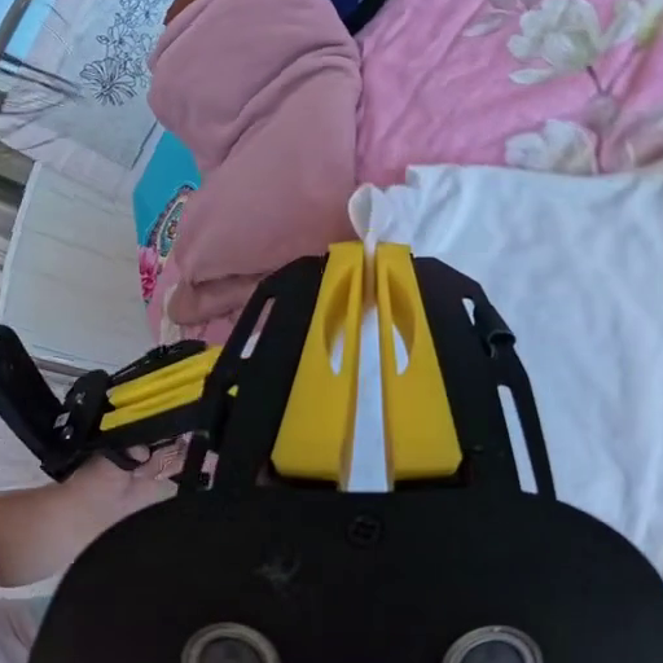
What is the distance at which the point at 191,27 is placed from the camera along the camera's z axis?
0.29 m

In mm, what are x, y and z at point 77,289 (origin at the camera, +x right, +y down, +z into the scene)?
(-902, -101, 1121)

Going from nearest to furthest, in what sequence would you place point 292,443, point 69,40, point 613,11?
point 292,443 < point 613,11 < point 69,40

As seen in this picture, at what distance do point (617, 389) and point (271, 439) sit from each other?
0.561 ft

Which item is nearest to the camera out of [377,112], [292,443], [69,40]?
[292,443]

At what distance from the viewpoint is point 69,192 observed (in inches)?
34.70

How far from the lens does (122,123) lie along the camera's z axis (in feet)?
2.43

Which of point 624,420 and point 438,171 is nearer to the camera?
point 624,420

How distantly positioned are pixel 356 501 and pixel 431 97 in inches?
11.40

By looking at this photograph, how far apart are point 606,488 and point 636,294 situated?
10.0 centimetres

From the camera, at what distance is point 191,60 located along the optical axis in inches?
12.86

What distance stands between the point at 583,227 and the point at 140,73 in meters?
0.98

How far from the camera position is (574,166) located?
0.546 ft

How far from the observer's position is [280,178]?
0.979 feet

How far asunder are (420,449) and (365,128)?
29.6cm

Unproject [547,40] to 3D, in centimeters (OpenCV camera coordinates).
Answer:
(15.4, -19.9, 17.1)

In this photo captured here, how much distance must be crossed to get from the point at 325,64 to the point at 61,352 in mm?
1468

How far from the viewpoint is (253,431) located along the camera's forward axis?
7.1 cm

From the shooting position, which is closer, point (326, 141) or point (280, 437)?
point (280, 437)

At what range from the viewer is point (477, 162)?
21.1 cm

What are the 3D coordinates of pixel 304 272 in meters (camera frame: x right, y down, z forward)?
(-0.008, -0.017, 0.103)

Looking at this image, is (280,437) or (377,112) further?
(377,112)

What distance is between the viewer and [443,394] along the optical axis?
0.07m
